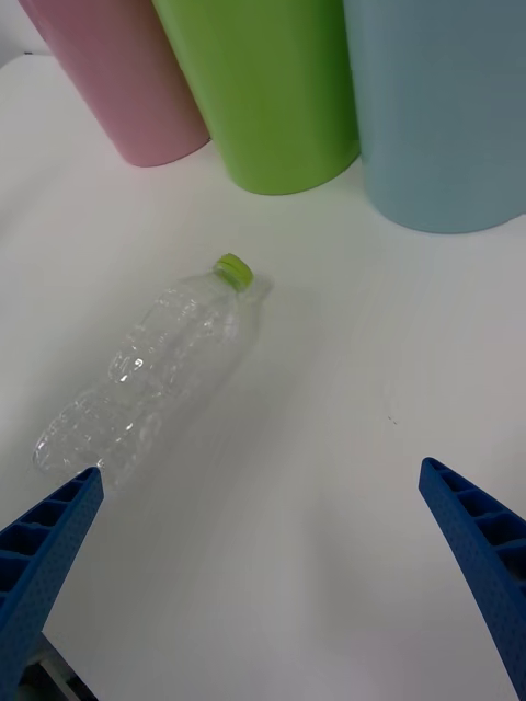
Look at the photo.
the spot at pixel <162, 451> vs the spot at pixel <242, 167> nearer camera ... The spot at pixel <162, 451>.
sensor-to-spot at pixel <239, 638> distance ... 0.249 meters.
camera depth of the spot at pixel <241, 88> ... 0.333 meters.
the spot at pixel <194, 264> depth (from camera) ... 0.407 meters.
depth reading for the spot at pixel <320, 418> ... 0.300 meters.
